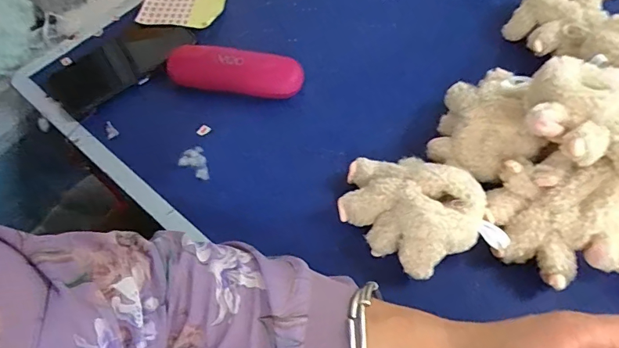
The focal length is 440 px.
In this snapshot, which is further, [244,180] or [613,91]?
[244,180]

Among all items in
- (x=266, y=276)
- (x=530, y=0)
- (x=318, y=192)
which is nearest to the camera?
(x=266, y=276)

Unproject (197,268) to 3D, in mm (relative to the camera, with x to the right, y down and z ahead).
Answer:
(-81, 69, 323)

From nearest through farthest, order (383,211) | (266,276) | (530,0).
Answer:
(266,276), (383,211), (530,0)

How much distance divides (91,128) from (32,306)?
0.872ft

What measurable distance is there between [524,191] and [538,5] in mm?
245

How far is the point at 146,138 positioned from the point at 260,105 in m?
0.12

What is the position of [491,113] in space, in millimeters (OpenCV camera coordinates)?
(163, -54, 393)

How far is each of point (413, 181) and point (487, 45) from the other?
25.6 centimetres

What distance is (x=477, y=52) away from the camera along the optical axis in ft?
1.72

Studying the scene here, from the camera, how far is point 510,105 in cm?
39.2

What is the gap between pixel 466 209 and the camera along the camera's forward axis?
0.35 m

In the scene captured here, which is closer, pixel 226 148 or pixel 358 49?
pixel 226 148

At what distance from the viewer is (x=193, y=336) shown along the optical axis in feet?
1.05

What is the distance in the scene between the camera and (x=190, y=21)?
535 mm

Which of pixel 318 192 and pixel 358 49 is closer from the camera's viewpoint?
pixel 318 192

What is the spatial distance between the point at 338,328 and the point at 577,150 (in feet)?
0.71

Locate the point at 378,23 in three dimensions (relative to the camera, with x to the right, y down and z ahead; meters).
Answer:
(0.085, -0.187, 0.546)

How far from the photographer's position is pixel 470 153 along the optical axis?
40.3 cm

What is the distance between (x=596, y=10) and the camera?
0.47 metres

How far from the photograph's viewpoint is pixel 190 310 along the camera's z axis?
1.042ft

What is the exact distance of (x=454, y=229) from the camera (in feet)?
1.13

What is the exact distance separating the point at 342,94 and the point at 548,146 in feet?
0.69
